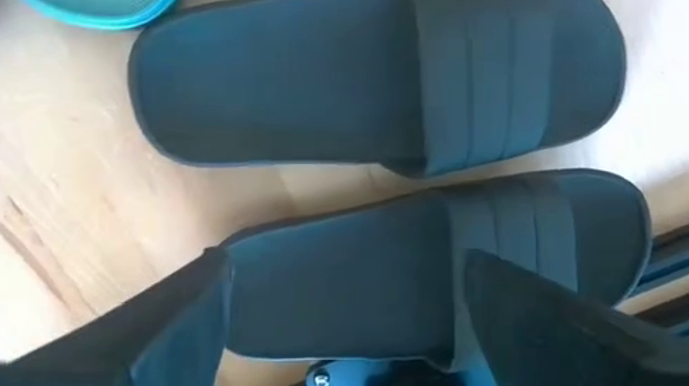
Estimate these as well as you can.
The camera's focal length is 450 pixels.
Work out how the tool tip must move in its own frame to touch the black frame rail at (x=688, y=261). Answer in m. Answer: right 0.22 meters, down 0.08 meters and forward 0.15 meters
